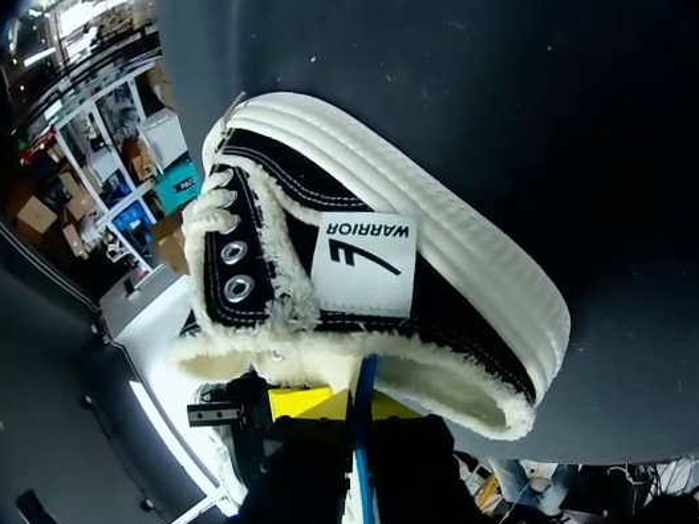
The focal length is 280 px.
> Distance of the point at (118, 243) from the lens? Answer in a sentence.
From the viewpoint of this photo, the point at (118, 243) is 2.29 m away.
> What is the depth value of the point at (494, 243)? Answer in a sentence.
The camera is separated from the point at (494, 243) by 0.10 m.
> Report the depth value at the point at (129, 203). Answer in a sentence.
Judging by eye, the point at (129, 203) is 2.10 m from the camera.
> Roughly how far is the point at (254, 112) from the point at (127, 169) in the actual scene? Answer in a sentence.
A string stretched from the point at (254, 112) to the point at (127, 169) would measure 2.81 m.
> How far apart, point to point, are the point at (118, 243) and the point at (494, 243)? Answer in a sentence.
A straight line from the point at (118, 243) to the point at (494, 243) would be 3.41 m long.
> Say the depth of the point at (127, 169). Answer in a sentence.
The estimated depth of the point at (127, 169) from the camera is 1.90 m.
